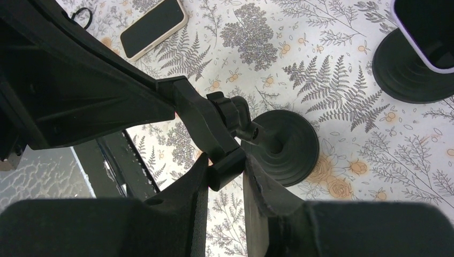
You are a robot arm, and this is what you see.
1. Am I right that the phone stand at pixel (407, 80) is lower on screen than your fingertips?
no
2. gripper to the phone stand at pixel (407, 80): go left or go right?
right
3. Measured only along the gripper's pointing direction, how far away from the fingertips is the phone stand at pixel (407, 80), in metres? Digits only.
0.159
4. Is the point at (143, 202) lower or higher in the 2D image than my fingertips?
lower
